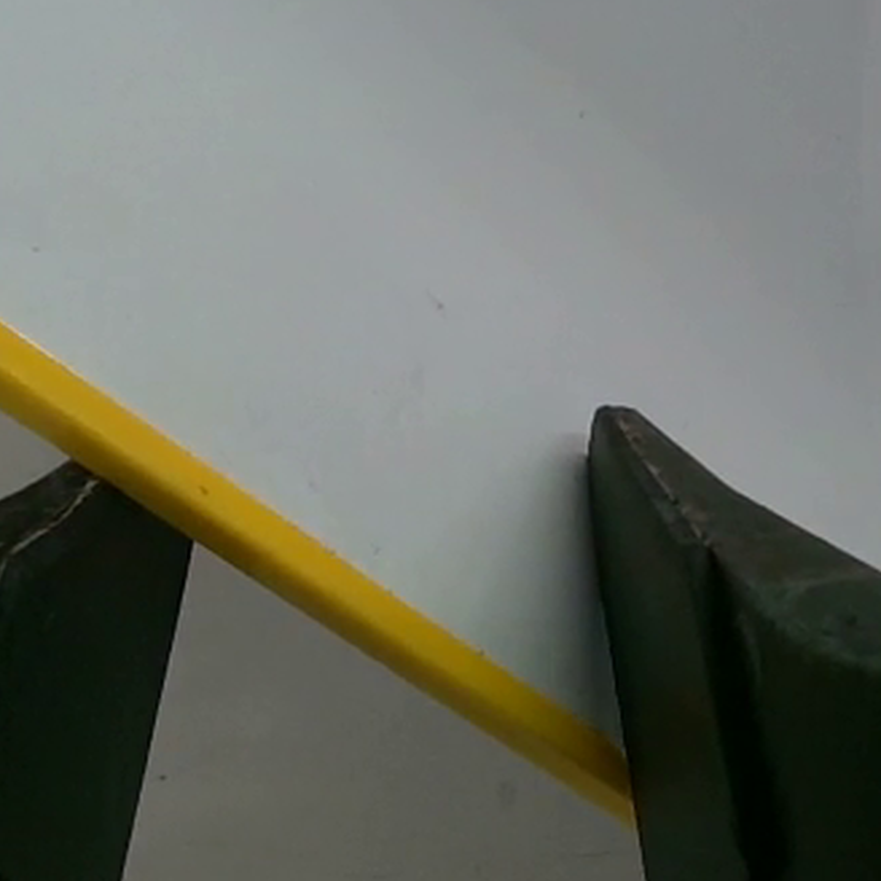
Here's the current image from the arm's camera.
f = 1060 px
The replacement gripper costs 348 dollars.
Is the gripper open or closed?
Open
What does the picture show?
A long, thin yellow strip lies diagonally across a pale grey surface, with two dark gripper fingers at the lower left and right.
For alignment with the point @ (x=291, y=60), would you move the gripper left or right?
left
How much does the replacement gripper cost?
348 dollars
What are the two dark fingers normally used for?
Gripping and picking up objects
